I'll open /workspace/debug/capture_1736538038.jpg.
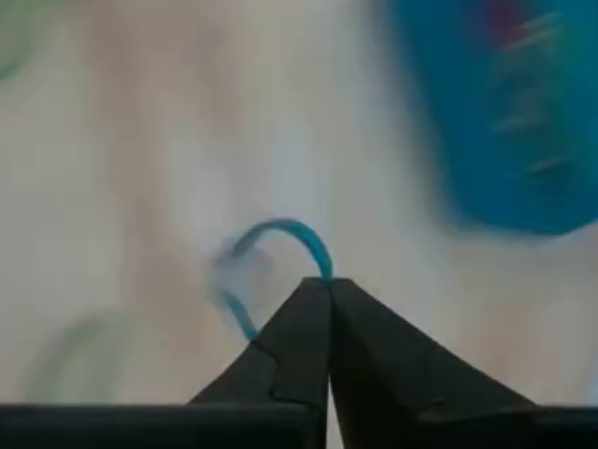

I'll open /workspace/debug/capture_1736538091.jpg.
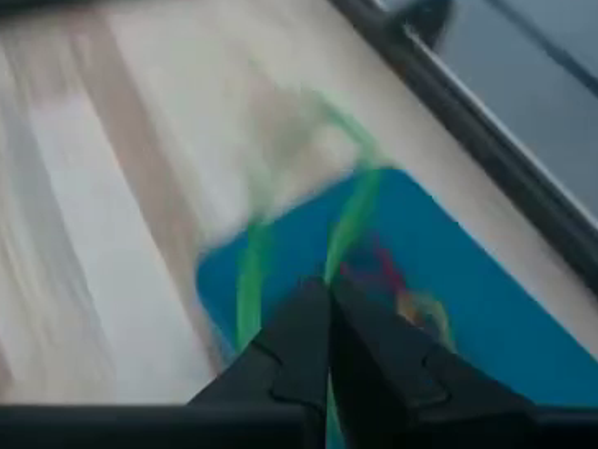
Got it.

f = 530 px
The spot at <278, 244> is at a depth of 27.9 centimetres.
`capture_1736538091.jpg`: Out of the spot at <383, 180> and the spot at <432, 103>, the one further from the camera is the spot at <432, 103>.
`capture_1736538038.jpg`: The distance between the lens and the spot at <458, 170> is 30.9 centimetres.
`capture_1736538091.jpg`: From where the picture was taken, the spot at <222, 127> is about 36.8 centimetres away.
